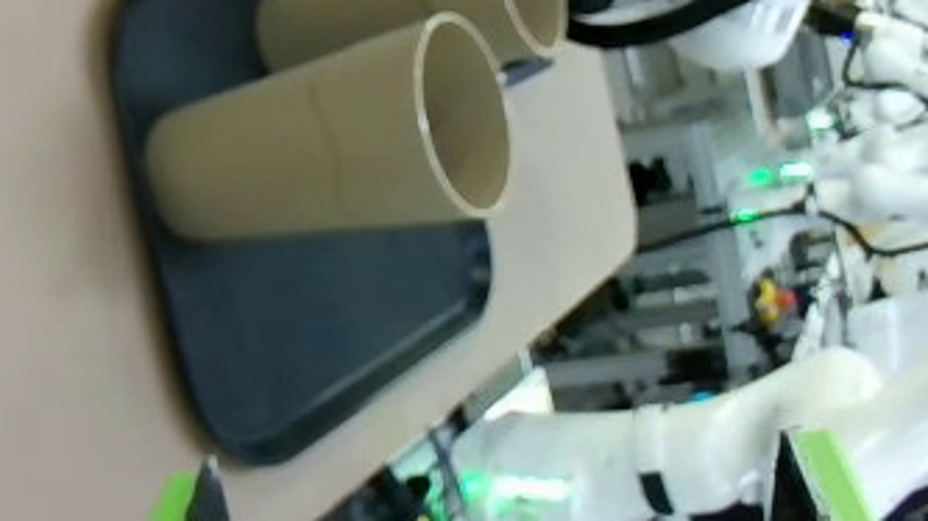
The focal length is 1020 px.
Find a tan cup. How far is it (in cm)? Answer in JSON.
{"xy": [383, 132], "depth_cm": 39.1}
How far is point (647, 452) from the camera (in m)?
0.92
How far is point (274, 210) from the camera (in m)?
0.43
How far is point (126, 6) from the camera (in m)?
0.47
